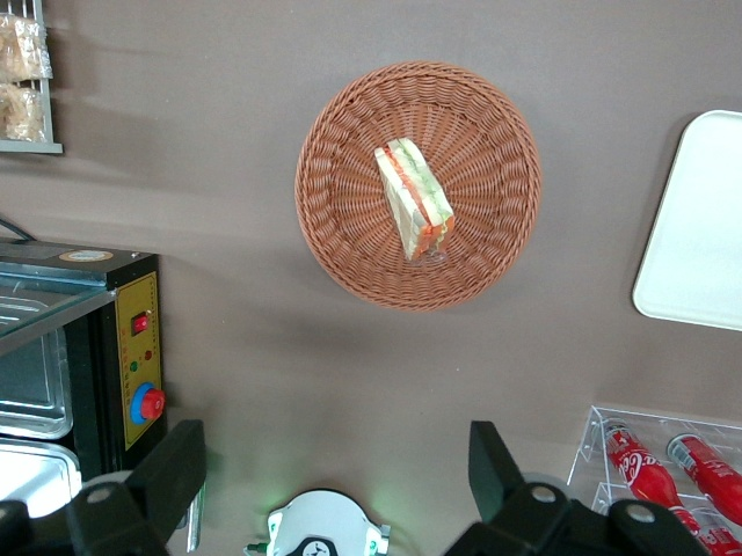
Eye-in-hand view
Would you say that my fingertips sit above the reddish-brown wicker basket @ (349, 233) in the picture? No.
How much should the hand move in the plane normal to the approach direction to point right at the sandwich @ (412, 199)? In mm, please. 55 mm to the right, then 88 mm up.
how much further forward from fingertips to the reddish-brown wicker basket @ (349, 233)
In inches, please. ~17.5 in.
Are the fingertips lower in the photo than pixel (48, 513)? No.
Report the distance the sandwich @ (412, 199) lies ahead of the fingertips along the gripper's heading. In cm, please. ~34.1 cm.
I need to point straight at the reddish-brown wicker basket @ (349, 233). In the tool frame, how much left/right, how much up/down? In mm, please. 18 mm to the left, then 47 mm up.
